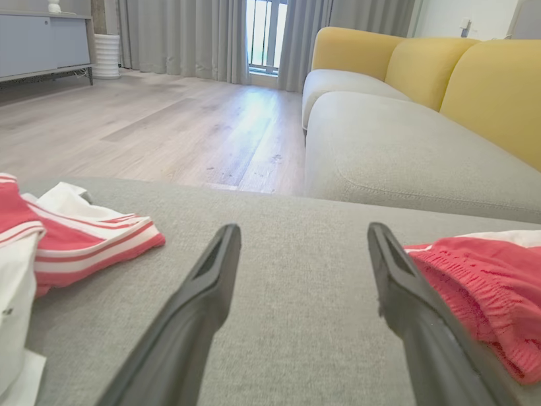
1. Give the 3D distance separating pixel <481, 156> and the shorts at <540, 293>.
65 cm
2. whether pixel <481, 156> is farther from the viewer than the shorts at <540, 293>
yes
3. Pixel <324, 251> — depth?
30 cm
